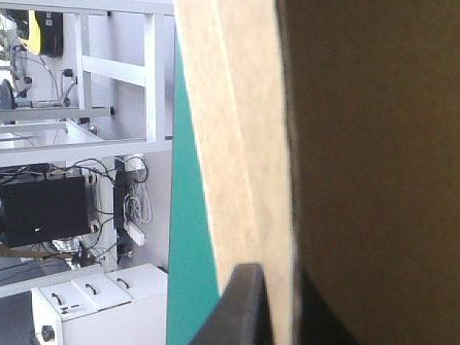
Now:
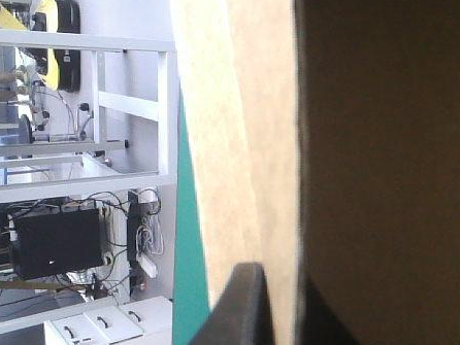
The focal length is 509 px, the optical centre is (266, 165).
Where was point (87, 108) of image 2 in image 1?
[70, 74]
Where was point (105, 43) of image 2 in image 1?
[89, 4]
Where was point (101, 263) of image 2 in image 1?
[88, 230]
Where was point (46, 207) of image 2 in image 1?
[31, 174]
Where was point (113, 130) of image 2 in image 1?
[98, 96]
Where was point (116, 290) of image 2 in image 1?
[103, 258]
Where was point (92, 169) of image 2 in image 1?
[77, 136]
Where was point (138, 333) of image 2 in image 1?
[127, 299]
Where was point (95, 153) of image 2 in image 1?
[79, 120]
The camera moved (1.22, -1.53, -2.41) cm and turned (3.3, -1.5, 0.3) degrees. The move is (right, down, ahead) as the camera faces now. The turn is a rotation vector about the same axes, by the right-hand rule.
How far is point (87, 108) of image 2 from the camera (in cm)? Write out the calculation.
Match in image 1: (70, 74)
Lens distortion: small
With the camera's turn undone = (70, 74) rotated by (-3.3, 1.5, -0.3) degrees = (86, 106)
Shift in y = 106 - 108 = -2 px, too small to triangulate
Estimated depth ≈ 315.1 cm
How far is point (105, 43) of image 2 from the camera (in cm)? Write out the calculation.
Match in image 1: (89, 4)
Lens distortion: small
With the camera's turn undone = (89, 4) rotated by (-3.3, 1.5, -0.3) degrees = (106, 38)
Shift in y = 38 - 43 = -5 px, too small to triangulate
Estimated depth ≈ 188.3 cm
